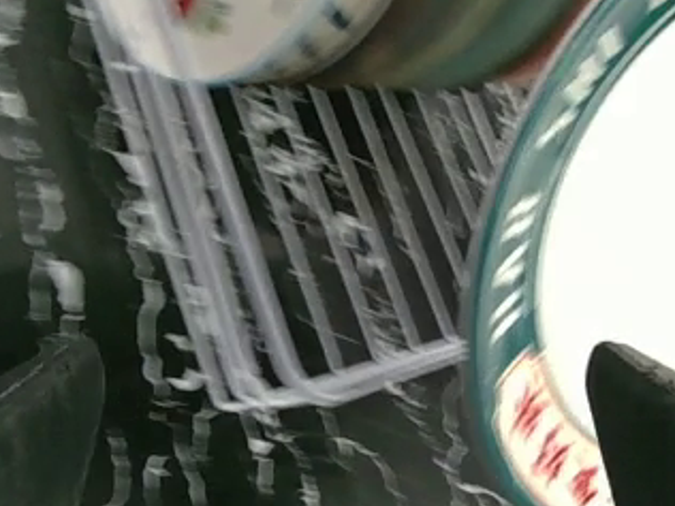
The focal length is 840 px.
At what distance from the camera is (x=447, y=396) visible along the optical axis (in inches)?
20.23

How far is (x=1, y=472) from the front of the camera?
0.351ft

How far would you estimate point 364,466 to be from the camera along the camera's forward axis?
18.13 inches

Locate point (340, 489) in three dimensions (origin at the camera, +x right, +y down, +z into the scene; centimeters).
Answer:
(0.2, 12.8, 44.7)

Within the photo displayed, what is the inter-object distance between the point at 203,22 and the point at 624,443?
360 mm

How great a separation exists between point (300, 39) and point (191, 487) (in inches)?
8.75

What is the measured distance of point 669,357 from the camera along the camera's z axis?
228 mm

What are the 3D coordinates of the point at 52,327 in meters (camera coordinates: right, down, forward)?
(-0.135, 0.035, 0.398)

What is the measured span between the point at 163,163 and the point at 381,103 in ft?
0.598

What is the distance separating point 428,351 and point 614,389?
380 mm

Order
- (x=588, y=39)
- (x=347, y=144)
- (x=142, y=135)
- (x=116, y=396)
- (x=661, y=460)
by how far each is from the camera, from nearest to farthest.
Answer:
(x=661, y=460)
(x=588, y=39)
(x=116, y=396)
(x=142, y=135)
(x=347, y=144)

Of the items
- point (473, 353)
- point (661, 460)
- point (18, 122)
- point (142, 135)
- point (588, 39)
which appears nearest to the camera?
point (661, 460)

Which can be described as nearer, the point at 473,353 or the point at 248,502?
the point at 473,353

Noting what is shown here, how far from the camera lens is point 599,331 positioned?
0.212 m

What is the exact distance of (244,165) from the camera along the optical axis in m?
0.499

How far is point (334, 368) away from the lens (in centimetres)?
47.6

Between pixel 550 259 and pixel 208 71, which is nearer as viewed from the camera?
pixel 550 259

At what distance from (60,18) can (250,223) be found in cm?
15.6

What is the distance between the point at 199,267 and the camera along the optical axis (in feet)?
1.489

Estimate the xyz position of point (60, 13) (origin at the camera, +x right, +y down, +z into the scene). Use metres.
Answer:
(-0.155, -0.134, 0.470)

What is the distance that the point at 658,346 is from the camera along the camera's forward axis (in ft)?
0.739

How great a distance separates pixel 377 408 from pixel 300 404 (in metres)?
0.051
